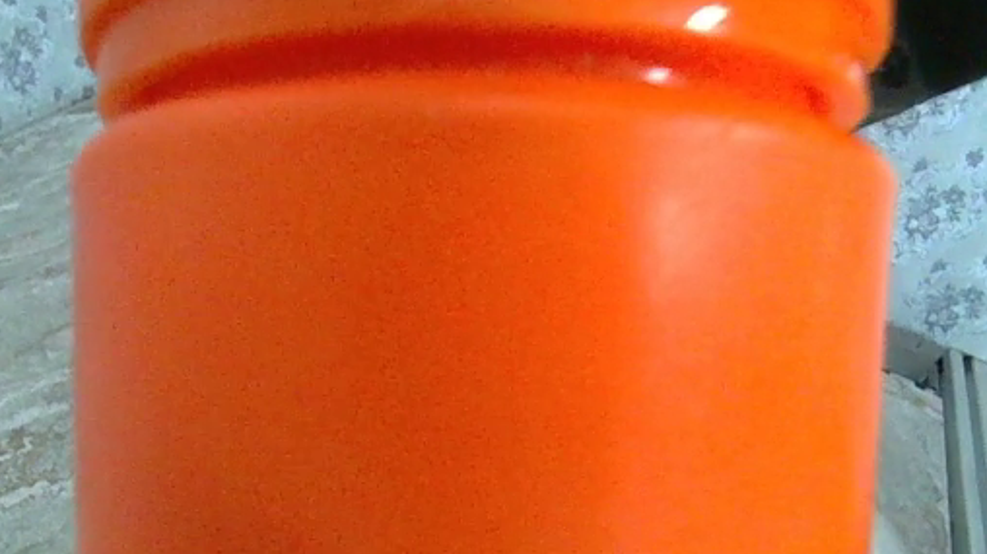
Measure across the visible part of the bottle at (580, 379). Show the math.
True size ≈ 5.9 cm
Edges: (76, 379), (879, 379)
Size in pixels = 879 - 76 = 803 px
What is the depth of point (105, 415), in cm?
5.4
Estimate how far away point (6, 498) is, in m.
0.361
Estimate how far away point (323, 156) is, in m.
0.044
